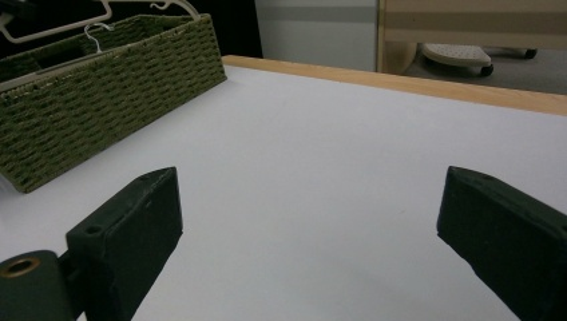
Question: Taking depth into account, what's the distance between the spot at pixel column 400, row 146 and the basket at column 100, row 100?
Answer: 41.1 centimeters

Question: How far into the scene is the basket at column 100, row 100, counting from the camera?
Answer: 41.5 centimeters

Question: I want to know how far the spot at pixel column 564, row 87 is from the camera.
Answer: 140.6 centimeters

